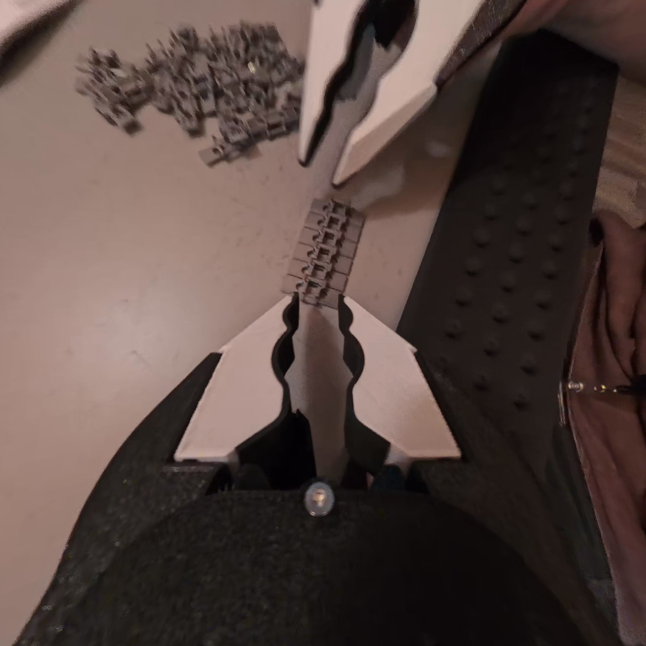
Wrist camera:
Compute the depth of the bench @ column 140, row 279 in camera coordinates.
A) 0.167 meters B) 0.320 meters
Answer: A) 0.167 meters
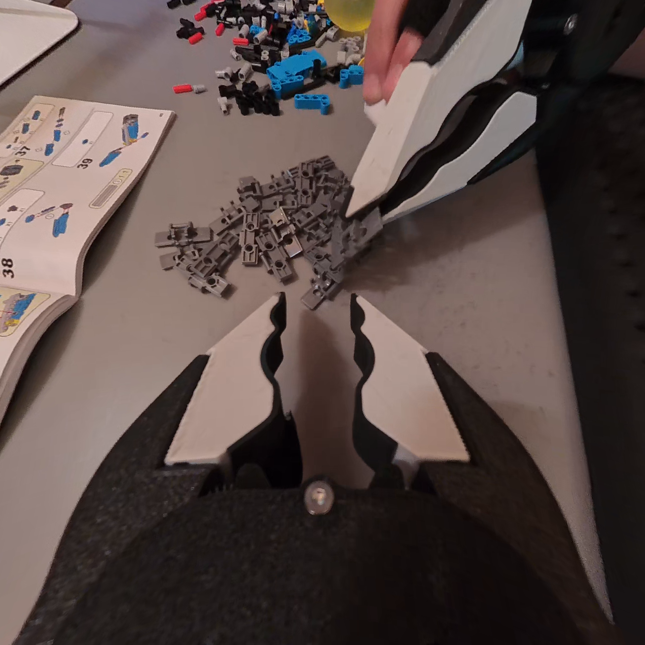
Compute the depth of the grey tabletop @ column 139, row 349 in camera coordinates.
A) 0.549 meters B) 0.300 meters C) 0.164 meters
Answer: C) 0.164 meters
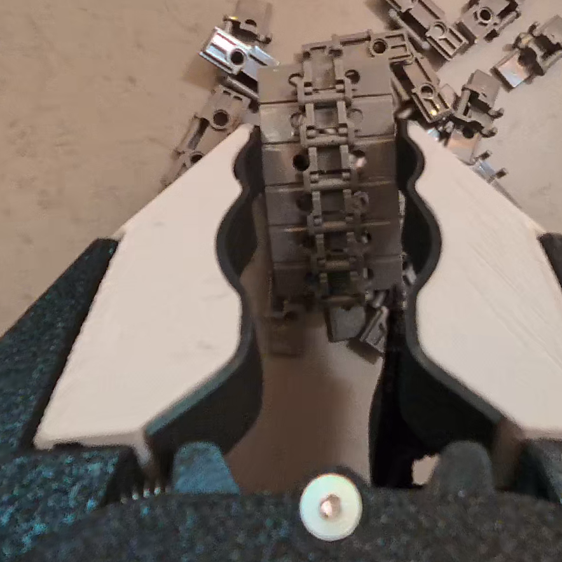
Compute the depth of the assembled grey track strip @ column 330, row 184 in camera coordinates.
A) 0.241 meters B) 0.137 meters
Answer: B) 0.137 meters
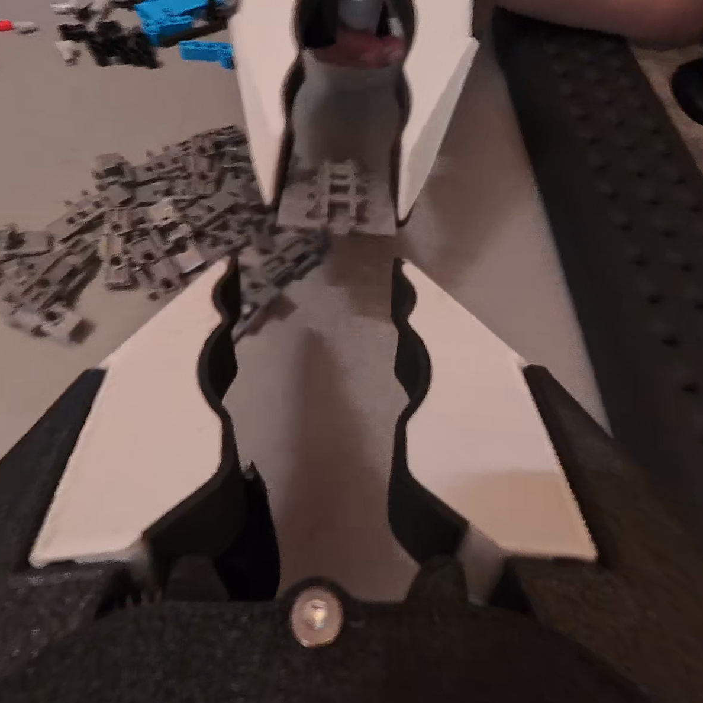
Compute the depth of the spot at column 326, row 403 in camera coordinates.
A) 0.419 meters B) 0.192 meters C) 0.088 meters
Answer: B) 0.192 meters
